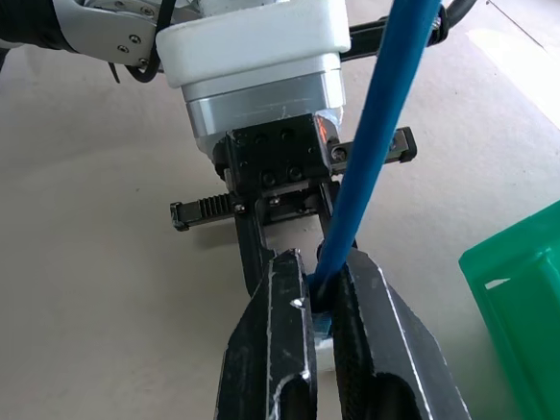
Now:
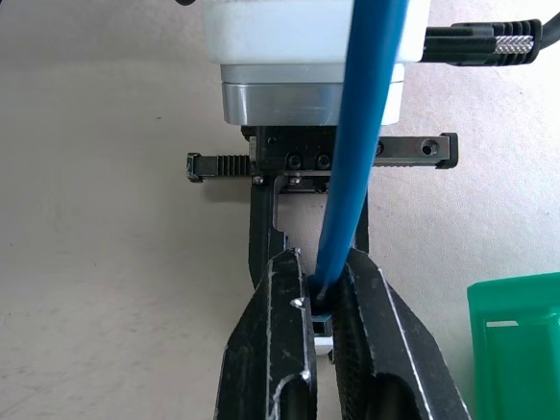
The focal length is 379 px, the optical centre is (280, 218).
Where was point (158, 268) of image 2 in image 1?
[161, 324]
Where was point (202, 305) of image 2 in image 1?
[210, 349]
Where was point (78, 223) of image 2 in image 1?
[76, 301]
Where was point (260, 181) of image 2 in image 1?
[242, 208]
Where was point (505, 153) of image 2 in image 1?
[459, 144]
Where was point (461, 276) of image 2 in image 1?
[453, 259]
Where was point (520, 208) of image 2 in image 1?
[487, 186]
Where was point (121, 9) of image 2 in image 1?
[89, 110]
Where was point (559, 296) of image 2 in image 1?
[540, 238]
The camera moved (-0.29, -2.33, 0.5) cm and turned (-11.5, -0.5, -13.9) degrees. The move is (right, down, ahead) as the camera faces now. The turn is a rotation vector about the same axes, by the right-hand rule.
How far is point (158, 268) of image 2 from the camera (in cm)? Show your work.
Same point in image 1: (161, 324)
Lens distortion: small
Corrected for the turn = (161, 324) rotated by (11.5, 0.5, 13.9) degrees = (155, 216)
Disparity in y = 216 - 268 = -52 px
Pixels from centre = 216 - 218 = -2 px
Depth = (focal length * move down - pixels from centre * move ahead) / disparity = (379 * (-2.33) - (-2) * 0.5) / (-52) = (-883.07 - (-1)) / (-52) = -882.07 / (-52) = 17.0 cm
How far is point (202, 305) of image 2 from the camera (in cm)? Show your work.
Same point in image 1: (210, 349)
Lens distortion: small
Corrected for the turn = (210, 349) rotated by (11.5, 0.5, 13.9) degrees = (197, 250)
Disparity in y = 250 - 305 = -55 px
Pixels from centre = 250 - 218 = 32 px
Depth = (focal length * move down - pixels from centre * move ahead) / disparity = (379 * (-2.33) - 32 * 0.5) / (-55) = (-883.07 - 16) / (-55) = -899.07 / (-55) = 16.3 cm
